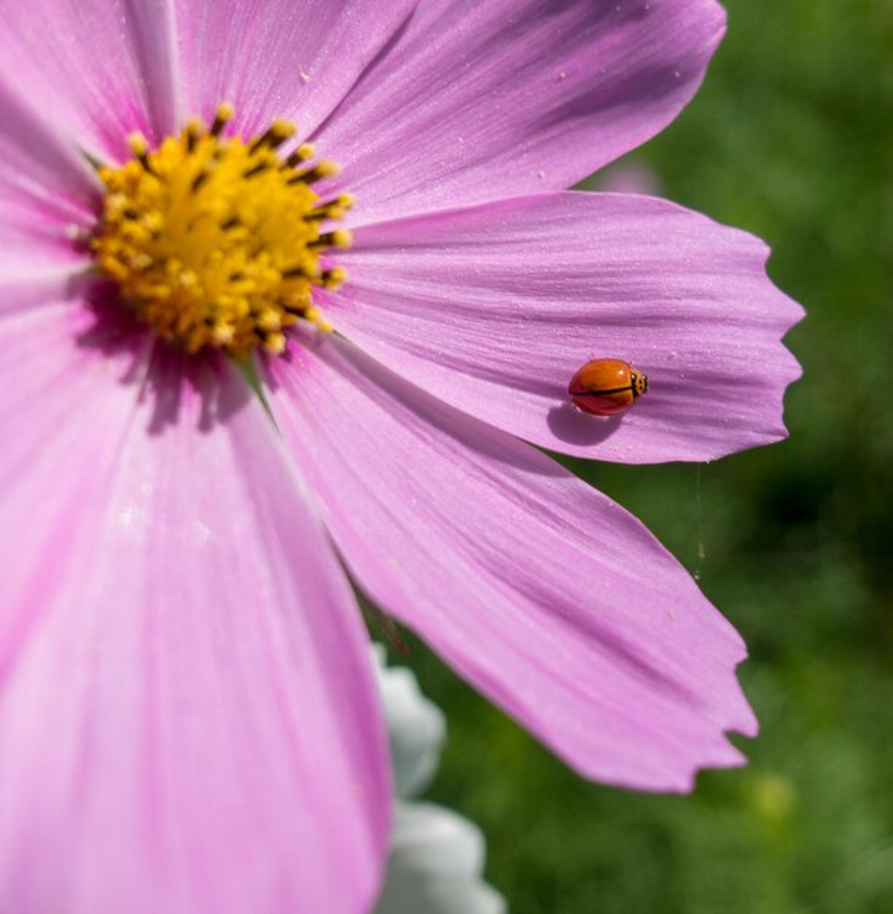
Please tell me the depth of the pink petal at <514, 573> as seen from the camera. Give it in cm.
around 11.9cm
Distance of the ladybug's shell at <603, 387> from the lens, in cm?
around 12.2cm
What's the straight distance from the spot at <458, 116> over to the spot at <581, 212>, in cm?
around 1.0cm
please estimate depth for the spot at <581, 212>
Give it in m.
around 0.130m
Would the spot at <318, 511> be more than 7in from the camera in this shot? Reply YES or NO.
NO
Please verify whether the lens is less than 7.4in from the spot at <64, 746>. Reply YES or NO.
YES
